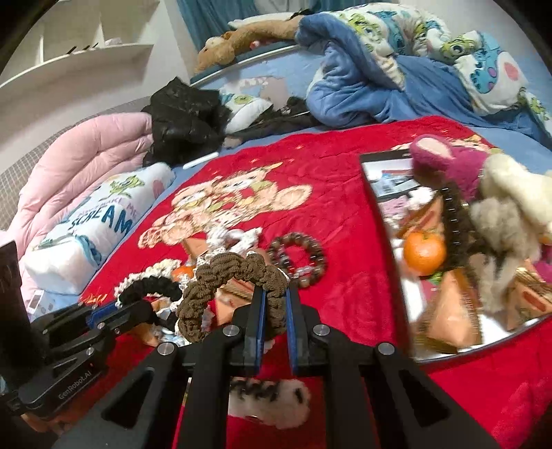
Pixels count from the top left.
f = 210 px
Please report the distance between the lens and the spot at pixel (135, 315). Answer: That's 5.2 inches.
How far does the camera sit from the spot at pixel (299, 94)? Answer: That's 41.6 inches.
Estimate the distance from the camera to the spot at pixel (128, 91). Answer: The spot at pixel (128, 91) sits about 40.1 inches away.
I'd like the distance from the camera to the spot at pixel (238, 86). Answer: 43.4 inches, roughly.
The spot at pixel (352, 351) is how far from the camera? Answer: Its depth is about 2.5 inches.
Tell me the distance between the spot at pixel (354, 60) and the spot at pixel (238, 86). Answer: Roughly 32.7 inches.
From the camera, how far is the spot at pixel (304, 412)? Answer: It's about 3.3 inches away.
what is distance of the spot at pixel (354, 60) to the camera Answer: Estimated at 21.3 inches.
